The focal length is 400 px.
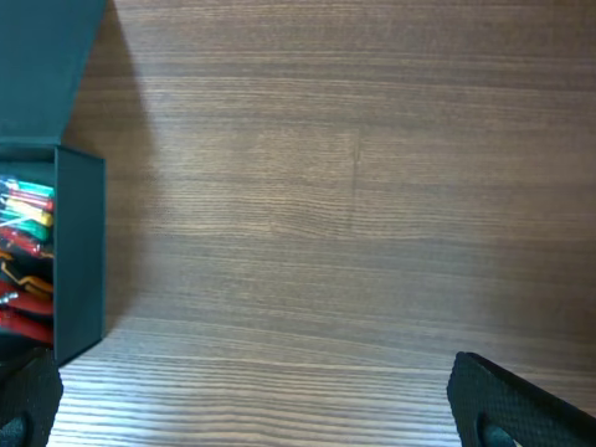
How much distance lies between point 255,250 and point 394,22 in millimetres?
246

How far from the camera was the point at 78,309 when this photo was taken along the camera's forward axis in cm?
33.1

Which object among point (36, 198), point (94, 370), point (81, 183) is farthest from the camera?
point (94, 370)

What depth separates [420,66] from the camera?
1.250 feet

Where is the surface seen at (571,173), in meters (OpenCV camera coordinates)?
(0.243, -0.045, 0.386)

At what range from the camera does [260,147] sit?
14.90 inches

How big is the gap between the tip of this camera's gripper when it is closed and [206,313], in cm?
30.0

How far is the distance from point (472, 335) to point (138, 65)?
1.327 ft

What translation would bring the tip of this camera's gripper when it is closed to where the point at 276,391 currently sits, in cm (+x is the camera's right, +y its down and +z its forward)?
(-1.1, 12.5, 28.8)

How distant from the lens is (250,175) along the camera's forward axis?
0.379 meters

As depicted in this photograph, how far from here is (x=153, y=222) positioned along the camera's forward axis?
37.7 centimetres

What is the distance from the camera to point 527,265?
38.6 cm

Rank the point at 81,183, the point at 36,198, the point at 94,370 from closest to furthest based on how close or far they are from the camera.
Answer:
the point at 81,183, the point at 36,198, the point at 94,370

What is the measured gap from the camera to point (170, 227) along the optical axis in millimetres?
378

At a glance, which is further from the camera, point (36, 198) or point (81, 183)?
point (36, 198)

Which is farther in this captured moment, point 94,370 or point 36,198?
point 94,370

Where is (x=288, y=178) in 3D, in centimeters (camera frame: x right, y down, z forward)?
(-1.0, -4.3, 38.0)

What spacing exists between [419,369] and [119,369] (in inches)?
11.25

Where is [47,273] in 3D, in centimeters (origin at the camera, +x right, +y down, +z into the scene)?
(-24.5, 4.9, 37.0)

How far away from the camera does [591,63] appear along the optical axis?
0.385 metres

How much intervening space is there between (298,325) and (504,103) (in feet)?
0.907

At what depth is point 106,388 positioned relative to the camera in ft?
1.242

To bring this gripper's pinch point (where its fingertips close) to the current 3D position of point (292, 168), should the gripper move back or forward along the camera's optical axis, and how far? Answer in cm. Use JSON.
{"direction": "forward", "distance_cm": 28.5}

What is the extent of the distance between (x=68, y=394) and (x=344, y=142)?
36.5 centimetres

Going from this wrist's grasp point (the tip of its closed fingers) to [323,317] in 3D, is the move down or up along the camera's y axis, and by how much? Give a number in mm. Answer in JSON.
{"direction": "down", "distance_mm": 53}

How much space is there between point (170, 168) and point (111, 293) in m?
0.136
